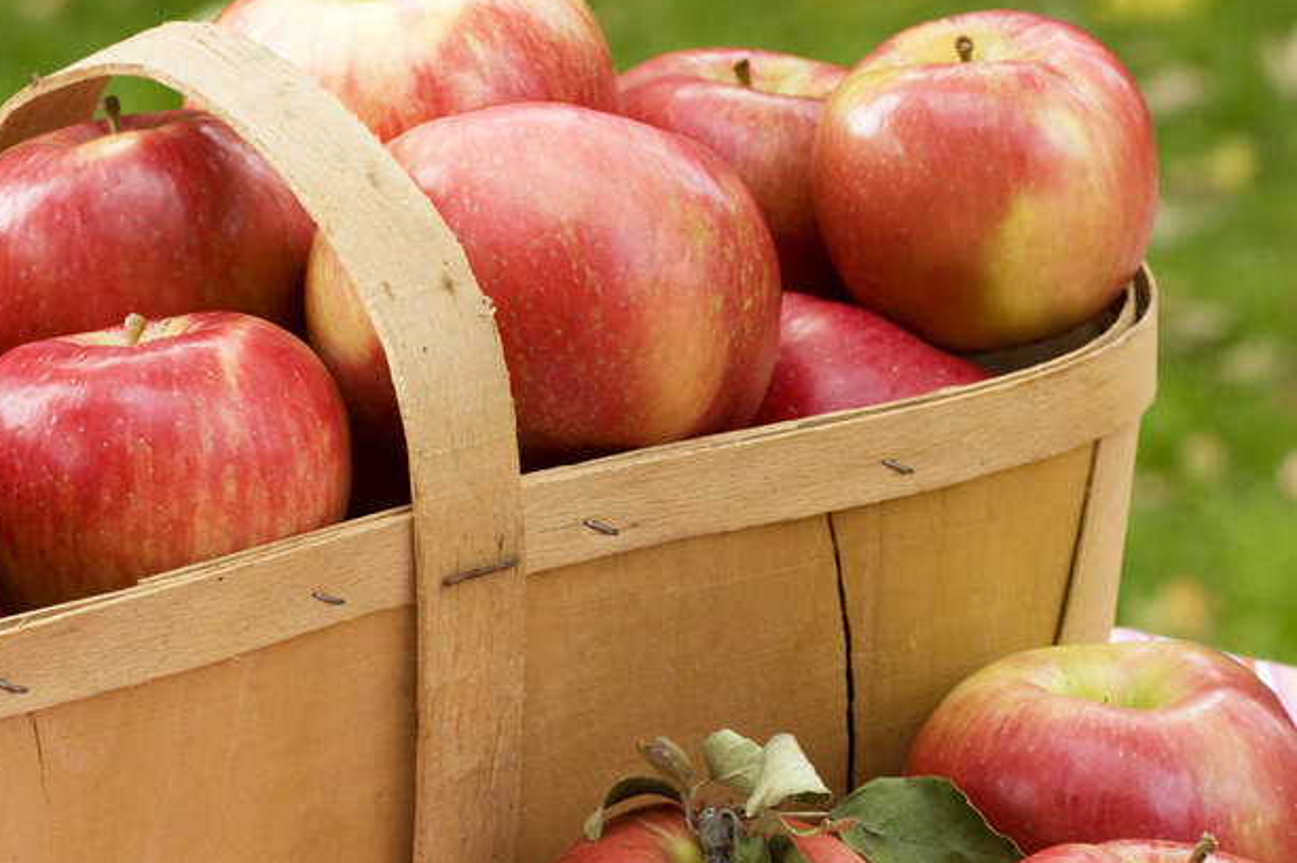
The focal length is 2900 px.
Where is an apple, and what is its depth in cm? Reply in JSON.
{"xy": [582, 278], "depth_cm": 54.0}
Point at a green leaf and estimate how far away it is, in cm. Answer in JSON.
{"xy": [627, 794], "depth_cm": 51.9}
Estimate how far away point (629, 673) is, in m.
0.55
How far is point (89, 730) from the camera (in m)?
0.50
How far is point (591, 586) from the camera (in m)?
0.54
